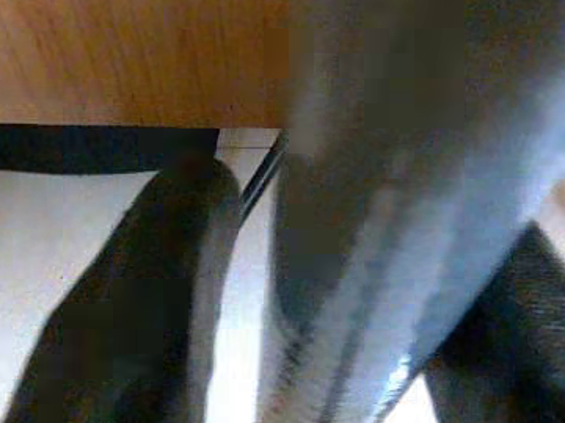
farther target (the spot at [159, 46], the spot at [435, 21]): the spot at [159, 46]
the spot at [435, 21]–the spot at [229, 221] distance: 52 millimeters
the spot at [256, 71] camera range: 81 millimeters
camera depth of the spot at [11, 77]: 87 millimeters
